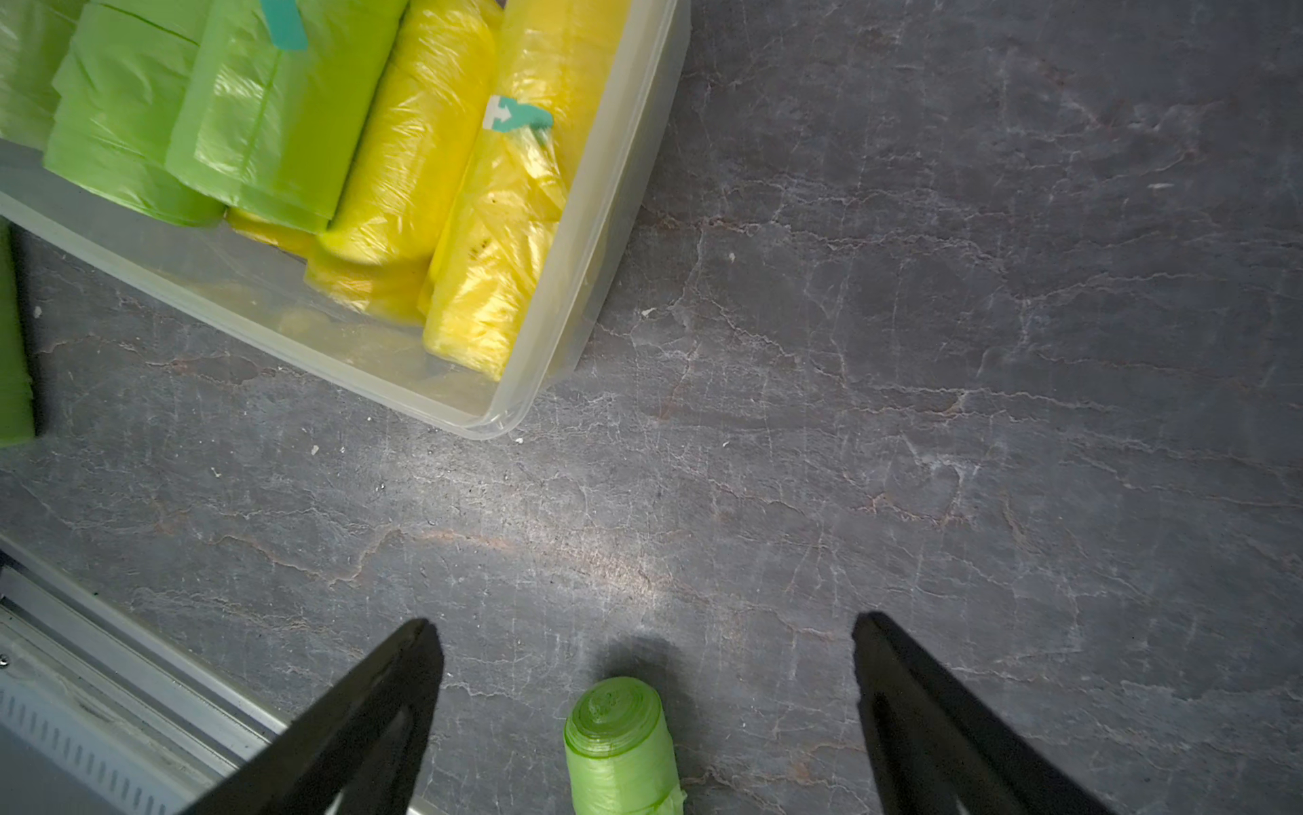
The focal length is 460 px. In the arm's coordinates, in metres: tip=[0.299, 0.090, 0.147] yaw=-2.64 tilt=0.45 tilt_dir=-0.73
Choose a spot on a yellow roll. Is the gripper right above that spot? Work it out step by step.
Yellow roll: at (558, 46)
Going straight down, the gripper lands at: (686, 487)
Error right in the picture ≈ -0.035 m
Error up in the picture ≈ 0.148 m
Picture right, in the arm's axes = (cos(yaw), sin(yaw)) = (cos(-2.64), sin(-2.64)) = (-0.877, -0.481)
Picture up, in the arm's axes = (-sin(yaw), cos(yaw)) = (0.481, -0.877)
Move = error right · picture right + error up · picture up = -0.035 · (-0.877, -0.481) + 0.148 · (0.481, -0.877) = (0.102, -0.113) m
Goal = tip + move = (0.299, 0.090) + (0.102, -0.113) = (0.401, -0.023) m
Length of the move = √(0.102² + (-0.113)²) = 0.152 m
Lined up (within 0.02 m)? 0.152 ≥ 0.02, so no
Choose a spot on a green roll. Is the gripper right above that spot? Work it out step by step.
Green roll: at (621, 765)
Going straight down, the gripper lands at: (686, 487)
Error right in the picture ≈ -0.025 m
Error up in the picture ≈ -0.107 m
Picture right, in the arm's axes = (cos(yaw), sin(yaw)) = (cos(-2.64), sin(-2.64)) = (-0.877, -0.481)
Picture up, in the arm's axes = (-sin(yaw), cos(yaw)) = (0.481, -0.877)
Move = error right · picture right + error up · picture up = -0.025 · (-0.877, -0.481) + (-0.107) · (0.481, -0.877) = (-0.030, 0.106) m
Goal = tip + move = (0.299, 0.090) + (-0.030, 0.106) = (0.269, 0.196) m
Length of the move = √((-0.030)² + 0.106²) = 0.110 m
Lined up (within 0.02 m)? 0.110 ≥ 0.02, so no
